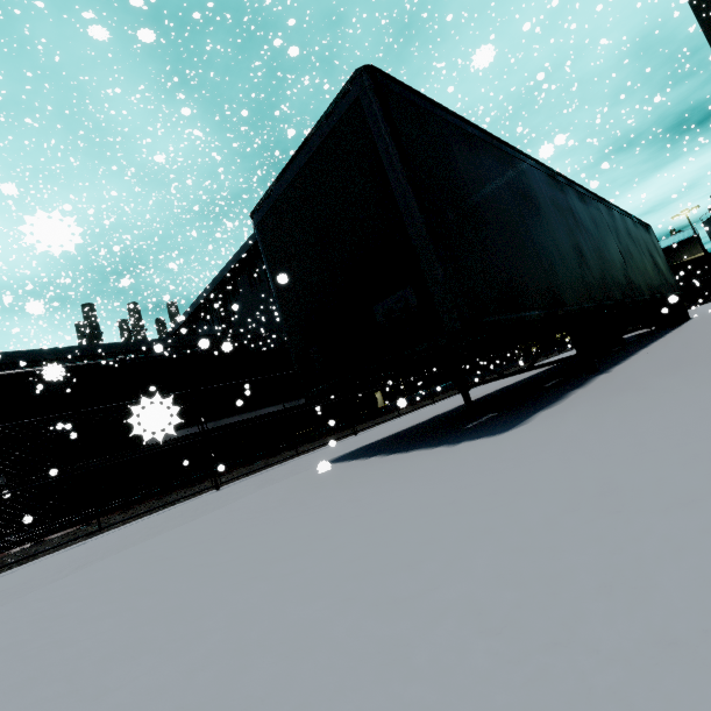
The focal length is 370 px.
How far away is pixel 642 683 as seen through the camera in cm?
62

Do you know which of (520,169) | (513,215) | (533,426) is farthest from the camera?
(520,169)

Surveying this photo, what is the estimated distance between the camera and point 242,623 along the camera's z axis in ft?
4.09

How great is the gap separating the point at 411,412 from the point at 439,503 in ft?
35.8

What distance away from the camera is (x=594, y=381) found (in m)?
4.60

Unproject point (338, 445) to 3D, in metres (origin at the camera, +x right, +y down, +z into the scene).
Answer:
(-0.47, 2.37, 9.87)

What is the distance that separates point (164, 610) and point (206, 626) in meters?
0.42

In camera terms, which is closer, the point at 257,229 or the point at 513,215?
the point at 513,215

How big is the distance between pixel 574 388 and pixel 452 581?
4.15 meters

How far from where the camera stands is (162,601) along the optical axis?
1.70 metres

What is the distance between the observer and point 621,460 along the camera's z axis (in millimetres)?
1655

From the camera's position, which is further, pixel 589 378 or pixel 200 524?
pixel 589 378

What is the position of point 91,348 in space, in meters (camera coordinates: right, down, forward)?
(-18.86, -0.49, 26.28)

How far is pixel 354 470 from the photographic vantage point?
3.60 metres

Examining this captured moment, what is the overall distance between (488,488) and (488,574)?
0.79 metres

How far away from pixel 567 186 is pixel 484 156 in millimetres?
3592

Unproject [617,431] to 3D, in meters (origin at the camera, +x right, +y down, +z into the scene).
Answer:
(1.46, 0.42, 2.11)

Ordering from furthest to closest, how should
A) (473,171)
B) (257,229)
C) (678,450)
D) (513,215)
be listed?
(257,229)
(513,215)
(473,171)
(678,450)

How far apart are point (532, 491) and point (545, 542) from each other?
1.61ft

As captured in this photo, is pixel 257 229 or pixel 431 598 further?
pixel 257 229

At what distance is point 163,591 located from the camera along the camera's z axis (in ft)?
6.01

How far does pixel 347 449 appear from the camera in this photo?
9.45 m

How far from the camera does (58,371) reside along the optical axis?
2576 mm
